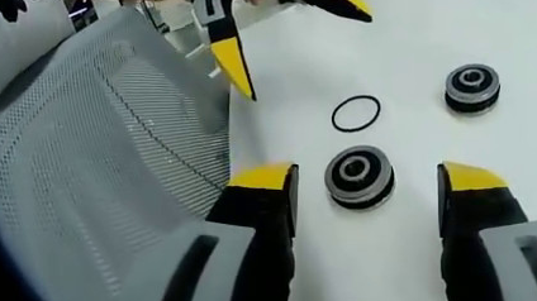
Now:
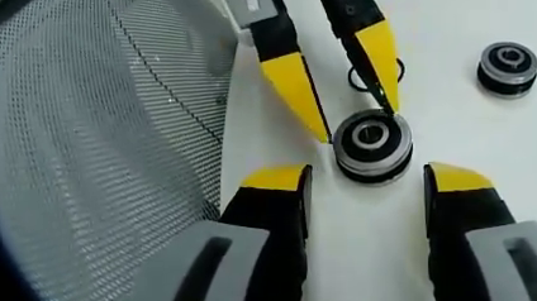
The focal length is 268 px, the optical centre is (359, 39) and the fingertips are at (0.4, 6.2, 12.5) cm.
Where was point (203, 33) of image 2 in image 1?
[193, 93]
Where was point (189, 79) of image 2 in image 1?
[188, 137]
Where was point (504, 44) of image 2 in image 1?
[466, 67]
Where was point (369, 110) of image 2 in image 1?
[352, 147]
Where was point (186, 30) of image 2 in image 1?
[178, 93]
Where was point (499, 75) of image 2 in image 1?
[464, 97]
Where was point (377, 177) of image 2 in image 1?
[365, 202]
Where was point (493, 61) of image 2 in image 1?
[456, 85]
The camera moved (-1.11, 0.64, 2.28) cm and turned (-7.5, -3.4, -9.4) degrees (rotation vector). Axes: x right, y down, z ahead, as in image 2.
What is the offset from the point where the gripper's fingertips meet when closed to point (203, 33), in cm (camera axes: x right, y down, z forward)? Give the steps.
In image 1: (193, 93)
Lens distortion: too large to triangulate
Estimated depth ≈ 26.8 cm
Right of the camera ≈ -17.7 cm
Down from the camera ≈ -0.6 cm
Offset = (right, down, depth) - fingertips = (-17.7, -0.6, 26.8) - (0.4, 6.2, 12.5) = (-18.1, -6.8, 14.3) cm
Between the fingers? no
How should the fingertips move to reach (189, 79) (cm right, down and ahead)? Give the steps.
In image 1: (188, 137)
Lens distortion: too large to triangulate
Estimated depth ≈ 21.5 cm
Right of the camera ≈ -16.1 cm
Down from the camera ≈ 3.8 cm
Offset = (right, down, depth) - fingertips = (-16.1, 3.8, 21.5) - (0.4, 6.2, 12.5) = (-16.5, -2.4, 9.0) cm
Between the fingers? no
